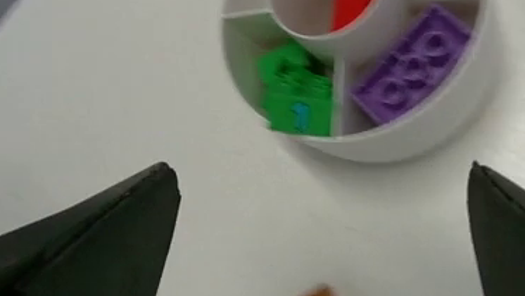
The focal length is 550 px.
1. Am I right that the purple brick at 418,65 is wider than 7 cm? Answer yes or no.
No.
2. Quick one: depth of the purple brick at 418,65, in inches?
11.1 in.
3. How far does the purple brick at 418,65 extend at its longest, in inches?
2.6 in.
